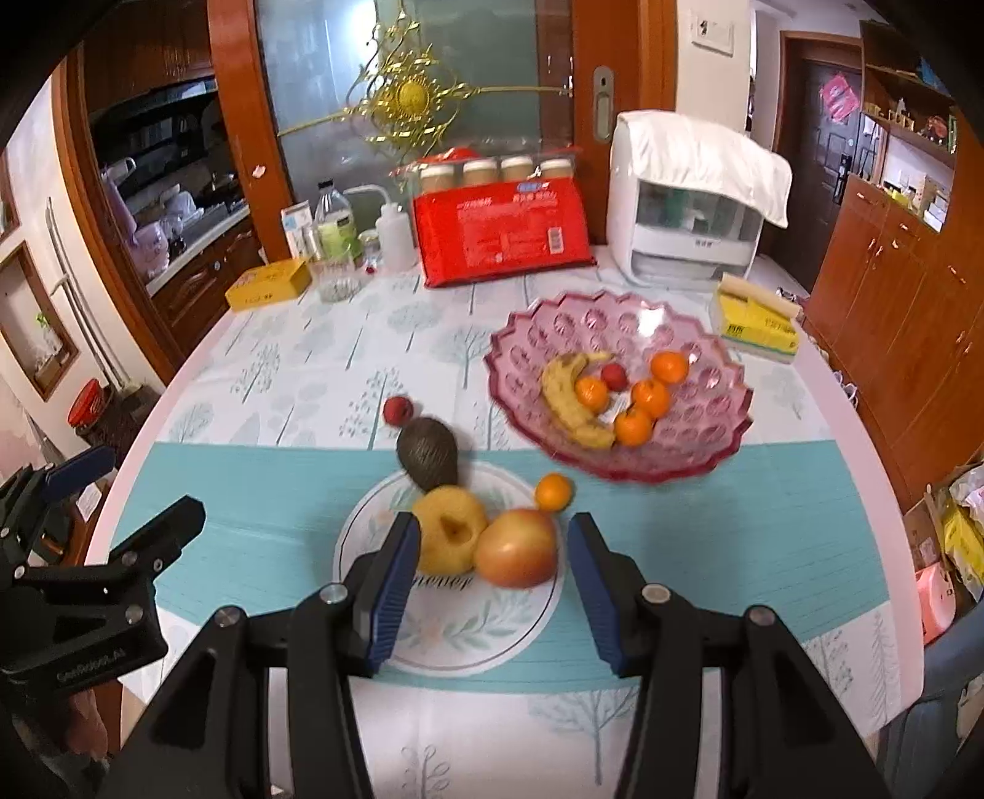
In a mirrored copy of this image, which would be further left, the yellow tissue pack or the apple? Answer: The yellow tissue pack
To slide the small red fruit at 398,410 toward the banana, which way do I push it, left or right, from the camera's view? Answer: Right
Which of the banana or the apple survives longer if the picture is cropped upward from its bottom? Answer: The banana
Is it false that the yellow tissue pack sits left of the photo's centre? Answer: Yes
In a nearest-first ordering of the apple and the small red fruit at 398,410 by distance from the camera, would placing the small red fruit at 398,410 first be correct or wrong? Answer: Wrong
